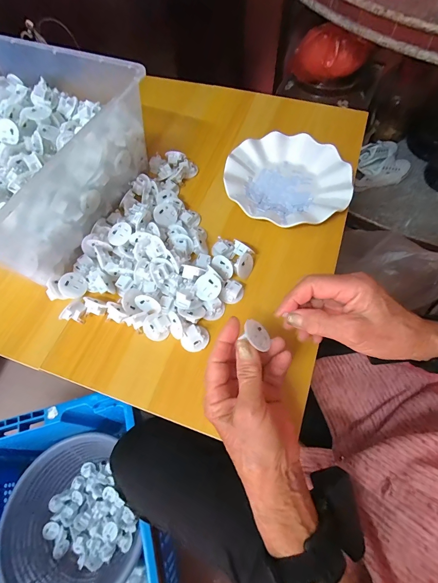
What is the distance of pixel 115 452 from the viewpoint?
41.3cm

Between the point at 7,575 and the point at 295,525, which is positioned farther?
the point at 7,575

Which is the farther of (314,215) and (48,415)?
(48,415)

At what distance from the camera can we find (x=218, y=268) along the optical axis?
1.299ft

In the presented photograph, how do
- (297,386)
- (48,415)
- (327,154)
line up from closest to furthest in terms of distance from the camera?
(297,386), (327,154), (48,415)

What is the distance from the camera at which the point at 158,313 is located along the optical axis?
0.370 m

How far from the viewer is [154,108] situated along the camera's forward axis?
1.877 feet

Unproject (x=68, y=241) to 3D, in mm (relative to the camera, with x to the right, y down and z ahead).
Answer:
(-192, -64, 391)

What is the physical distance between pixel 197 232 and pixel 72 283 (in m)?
0.173

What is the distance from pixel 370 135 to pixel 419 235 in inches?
19.60

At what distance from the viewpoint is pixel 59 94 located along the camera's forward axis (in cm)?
44.7

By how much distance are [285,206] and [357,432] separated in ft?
1.059

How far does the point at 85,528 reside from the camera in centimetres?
66.2

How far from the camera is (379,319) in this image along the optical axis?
264 mm

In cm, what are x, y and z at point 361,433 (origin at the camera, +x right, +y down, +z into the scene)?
(18.2, 18.2, 39.3)

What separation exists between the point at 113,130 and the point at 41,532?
0.815m

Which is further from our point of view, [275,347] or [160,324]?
[160,324]

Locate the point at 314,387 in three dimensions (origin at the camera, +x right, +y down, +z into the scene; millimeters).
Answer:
(146, 147, 467)

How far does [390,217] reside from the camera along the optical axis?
1048mm

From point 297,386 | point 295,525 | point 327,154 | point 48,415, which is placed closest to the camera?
point 295,525

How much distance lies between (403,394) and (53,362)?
44.7cm

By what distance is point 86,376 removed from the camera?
1.150ft

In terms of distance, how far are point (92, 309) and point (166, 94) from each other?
463mm
